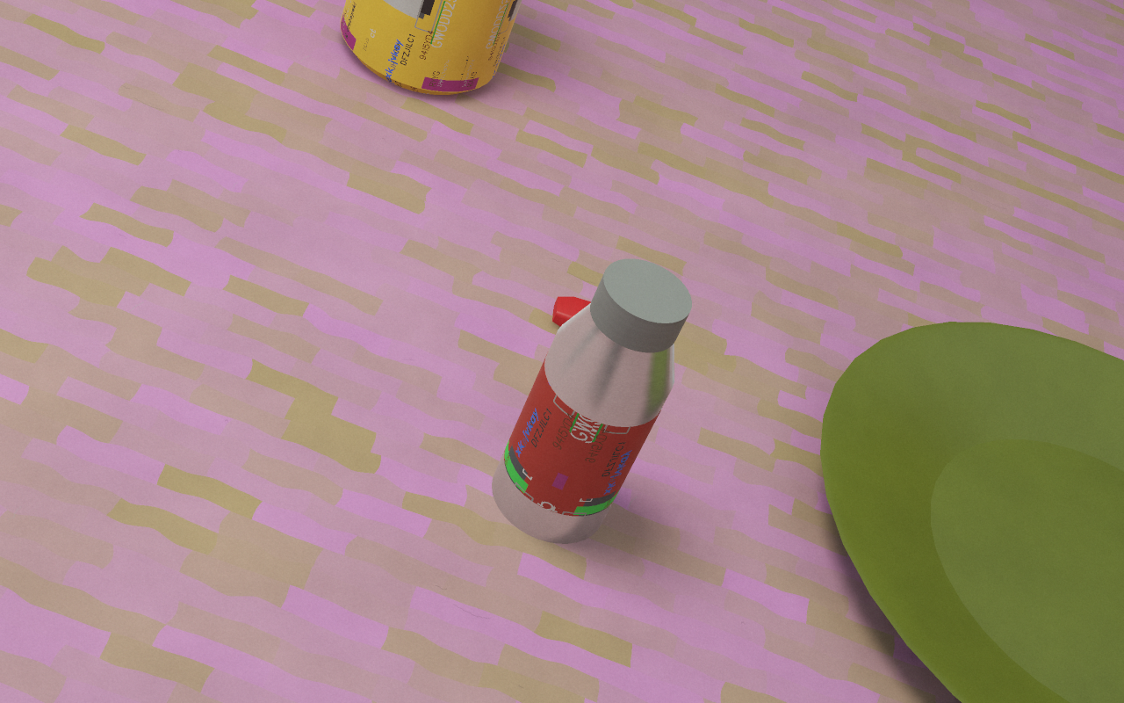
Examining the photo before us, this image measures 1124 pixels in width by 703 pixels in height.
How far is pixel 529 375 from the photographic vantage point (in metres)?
0.624

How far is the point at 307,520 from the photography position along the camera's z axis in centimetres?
53.6

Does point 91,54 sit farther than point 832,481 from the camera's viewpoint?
Yes

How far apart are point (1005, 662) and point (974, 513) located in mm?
75

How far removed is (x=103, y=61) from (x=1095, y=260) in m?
0.493

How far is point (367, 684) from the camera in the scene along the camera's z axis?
0.497 m

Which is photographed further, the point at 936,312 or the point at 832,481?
the point at 936,312

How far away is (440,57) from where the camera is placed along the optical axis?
28.36 inches

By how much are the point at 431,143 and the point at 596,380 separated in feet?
0.754

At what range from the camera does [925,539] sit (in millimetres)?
621

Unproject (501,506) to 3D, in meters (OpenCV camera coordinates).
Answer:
(-0.021, 0.054, 0.566)

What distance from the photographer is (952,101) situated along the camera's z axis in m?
0.905

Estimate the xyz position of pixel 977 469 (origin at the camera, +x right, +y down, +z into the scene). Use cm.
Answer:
(17.0, 4.8, 66.6)

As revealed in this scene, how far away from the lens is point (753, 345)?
26.92 inches

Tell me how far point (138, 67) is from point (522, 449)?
262 mm

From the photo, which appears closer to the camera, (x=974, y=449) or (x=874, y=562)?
(x=874, y=562)

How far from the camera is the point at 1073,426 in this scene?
0.704 meters
